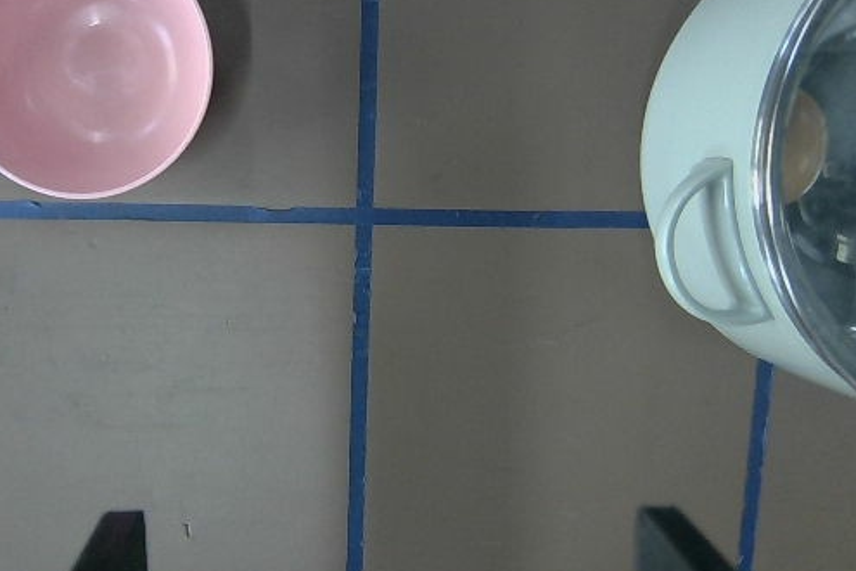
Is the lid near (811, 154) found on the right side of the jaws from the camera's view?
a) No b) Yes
b) Yes
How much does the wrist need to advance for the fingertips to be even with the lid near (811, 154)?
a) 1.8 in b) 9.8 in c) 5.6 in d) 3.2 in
b) 9.8 in
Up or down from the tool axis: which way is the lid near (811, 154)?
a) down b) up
b) up
